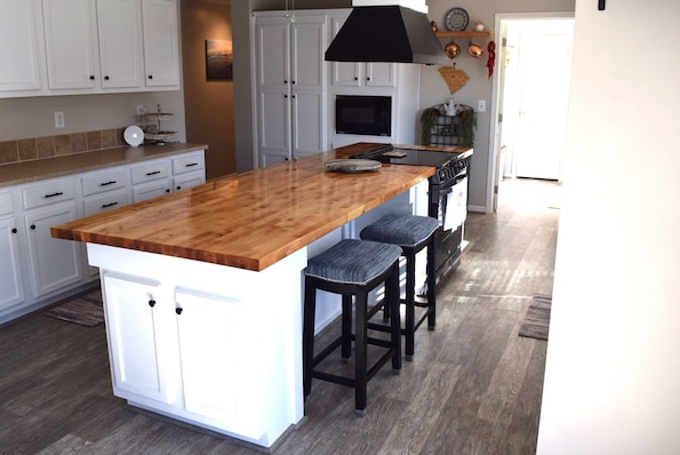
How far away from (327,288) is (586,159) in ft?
4.60

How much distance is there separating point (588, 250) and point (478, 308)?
94.4 inches

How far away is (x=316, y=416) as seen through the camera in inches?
113

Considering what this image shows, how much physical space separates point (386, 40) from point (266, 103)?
3337mm

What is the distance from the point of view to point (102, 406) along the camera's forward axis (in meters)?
2.95

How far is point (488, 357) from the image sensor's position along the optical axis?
3.44m

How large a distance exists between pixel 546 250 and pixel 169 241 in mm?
3928

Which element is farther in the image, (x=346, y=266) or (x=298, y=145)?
(x=298, y=145)

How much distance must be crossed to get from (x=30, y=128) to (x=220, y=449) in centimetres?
313

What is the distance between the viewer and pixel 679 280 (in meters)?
1.72

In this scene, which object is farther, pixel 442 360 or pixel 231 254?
pixel 442 360

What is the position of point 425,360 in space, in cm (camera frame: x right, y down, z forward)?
(47, 74, 340)

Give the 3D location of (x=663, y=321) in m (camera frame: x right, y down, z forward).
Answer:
(0.94, 0.27, 1.77)

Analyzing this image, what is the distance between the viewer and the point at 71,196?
4176 millimetres

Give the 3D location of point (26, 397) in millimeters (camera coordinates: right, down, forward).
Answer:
(-1526, 827, 3035)

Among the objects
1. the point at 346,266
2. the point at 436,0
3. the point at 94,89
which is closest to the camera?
the point at 346,266

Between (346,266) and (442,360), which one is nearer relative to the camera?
(346,266)

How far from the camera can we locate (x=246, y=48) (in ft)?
22.6

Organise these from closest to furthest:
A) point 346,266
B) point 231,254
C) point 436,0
point 231,254 < point 346,266 < point 436,0

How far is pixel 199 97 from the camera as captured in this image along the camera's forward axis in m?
8.04

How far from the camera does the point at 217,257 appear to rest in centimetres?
224

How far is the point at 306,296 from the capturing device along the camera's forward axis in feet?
9.42

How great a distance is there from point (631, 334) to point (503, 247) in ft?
12.4
